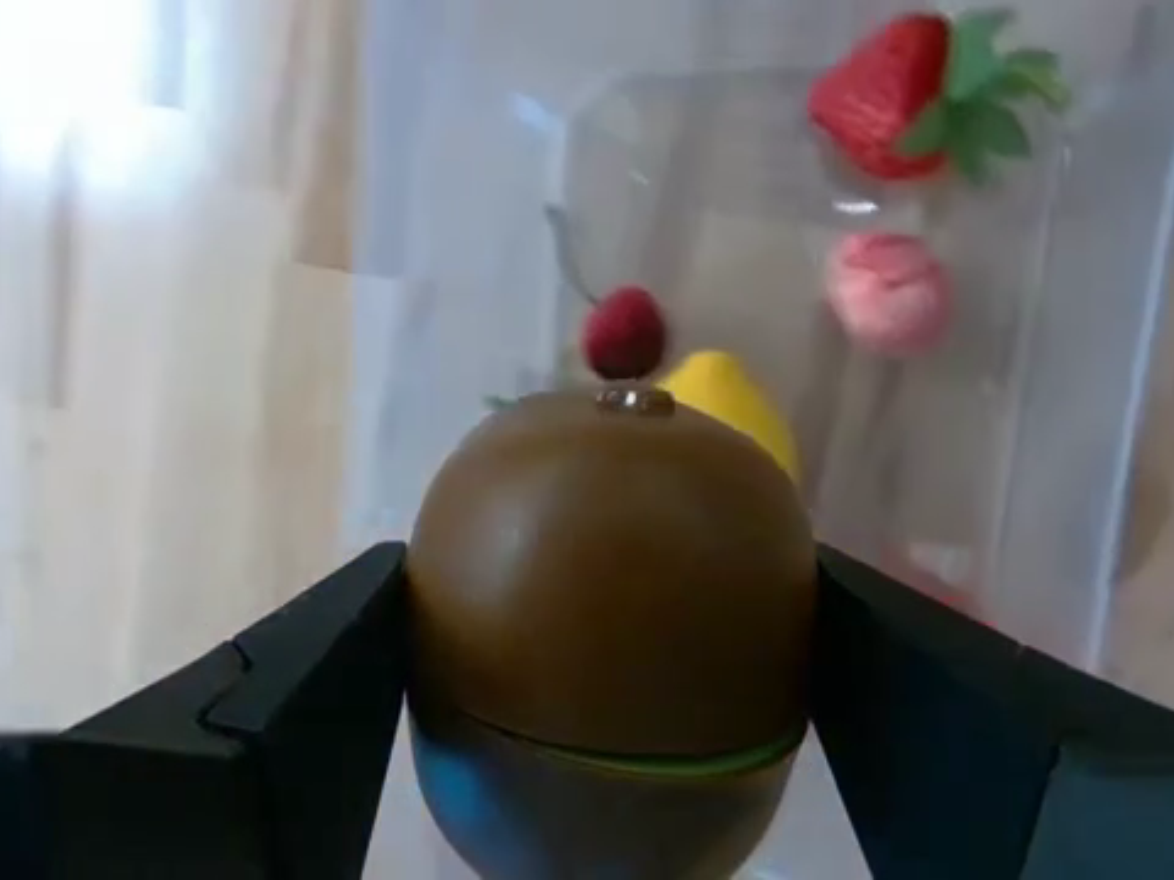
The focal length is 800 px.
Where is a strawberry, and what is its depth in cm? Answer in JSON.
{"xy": [930, 91], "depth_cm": 15.9}
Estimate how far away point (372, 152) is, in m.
0.237
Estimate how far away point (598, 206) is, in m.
0.214
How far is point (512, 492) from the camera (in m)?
0.088
